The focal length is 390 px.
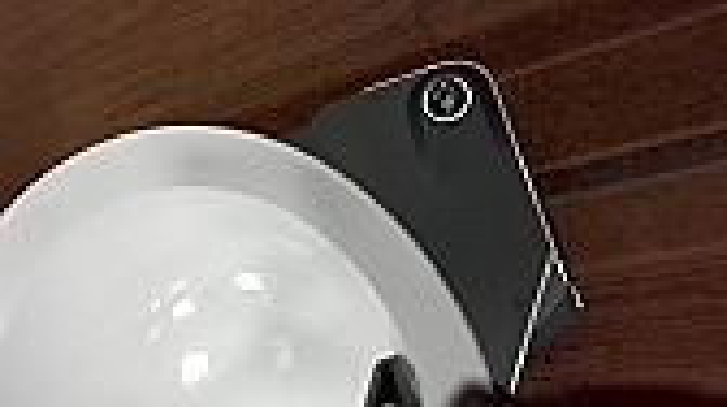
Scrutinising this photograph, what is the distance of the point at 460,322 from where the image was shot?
132 mm

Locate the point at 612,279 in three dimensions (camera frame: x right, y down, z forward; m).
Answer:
(0.384, 0.117, 0.600)

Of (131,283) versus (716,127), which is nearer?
(131,283)

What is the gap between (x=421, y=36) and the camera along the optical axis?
0.73 metres

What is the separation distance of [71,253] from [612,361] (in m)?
0.70

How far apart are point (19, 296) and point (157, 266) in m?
0.05

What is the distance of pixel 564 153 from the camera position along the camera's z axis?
2.079 ft

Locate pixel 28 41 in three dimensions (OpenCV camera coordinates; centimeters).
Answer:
(-92.7, -45.1, 108.2)

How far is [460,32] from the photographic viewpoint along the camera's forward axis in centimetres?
70.6

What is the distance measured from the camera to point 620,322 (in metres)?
0.59

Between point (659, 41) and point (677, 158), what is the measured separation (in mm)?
185

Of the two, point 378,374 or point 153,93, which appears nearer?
point 378,374

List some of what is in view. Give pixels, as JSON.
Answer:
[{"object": "white bowl", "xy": [205, 292]}]

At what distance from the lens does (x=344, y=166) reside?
468 mm

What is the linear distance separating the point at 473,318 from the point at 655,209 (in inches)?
16.09

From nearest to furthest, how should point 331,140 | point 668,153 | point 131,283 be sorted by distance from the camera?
point 131,283 → point 331,140 → point 668,153

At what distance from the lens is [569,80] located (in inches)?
25.23

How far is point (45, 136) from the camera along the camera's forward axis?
3.456 ft
